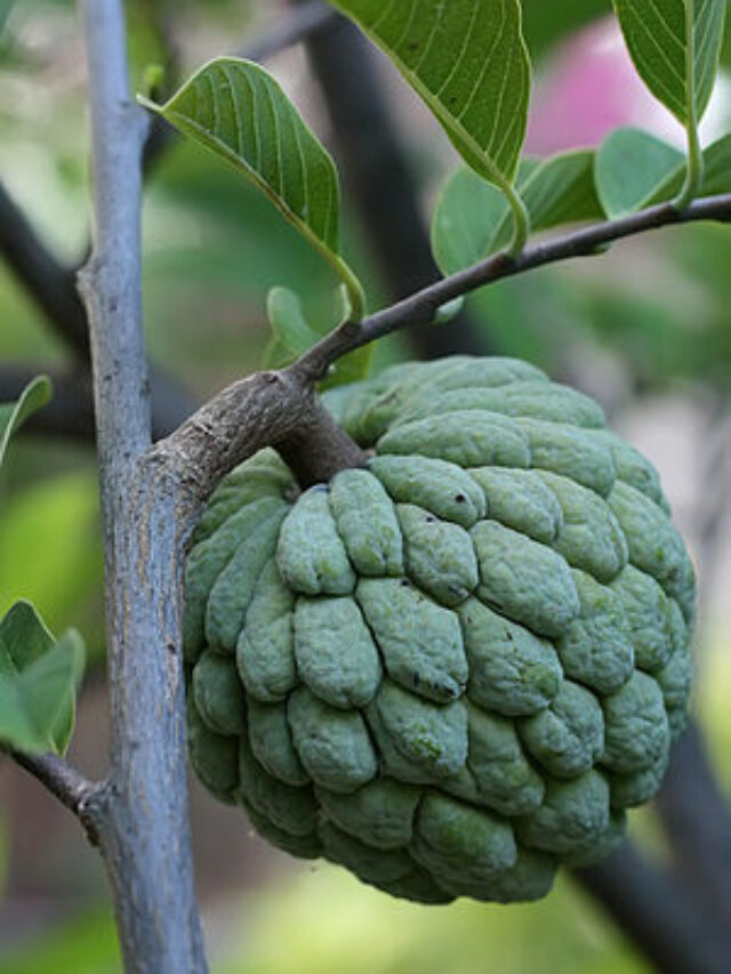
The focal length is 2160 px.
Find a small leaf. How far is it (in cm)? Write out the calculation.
Position in the image: (265, 149)
Edges: (199, 71), (363, 304)
Apparent size = sqrt((363 - 199)^2 + (304 - 71)^2) = 285 px
Real size: about 4.6 cm
Distance from the camera = focal length * real size / apparent size = 2160 * 4.6 / 285 = 34.9 cm
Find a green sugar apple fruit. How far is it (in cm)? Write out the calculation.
Position in the image: (444, 636)
Edges: (326, 855), (572, 394)
Apparent size = sqrt((572 - 326)^2 + (855 - 394)^2) = 523 px
Real size: about 8.7 cm
Distance from the camera = focal length * real size / apparent size = 2160 * 8.7 / 523 = 35.9 cm
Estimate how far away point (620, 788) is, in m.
0.372
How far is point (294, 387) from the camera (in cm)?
35.4
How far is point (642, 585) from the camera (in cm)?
36.1
